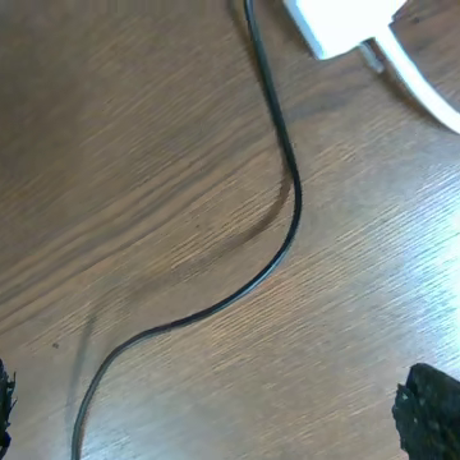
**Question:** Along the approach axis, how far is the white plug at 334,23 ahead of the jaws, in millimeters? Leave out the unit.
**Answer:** 164

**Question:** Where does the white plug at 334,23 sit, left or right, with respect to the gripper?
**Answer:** right

